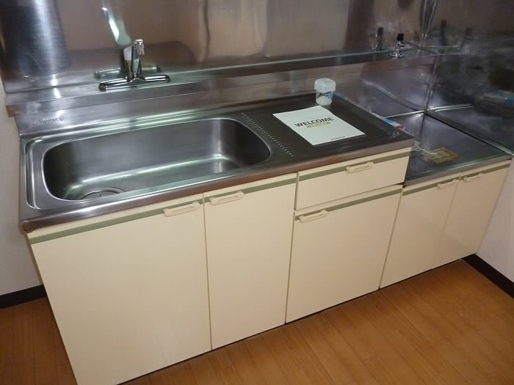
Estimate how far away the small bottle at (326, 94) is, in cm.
166.8
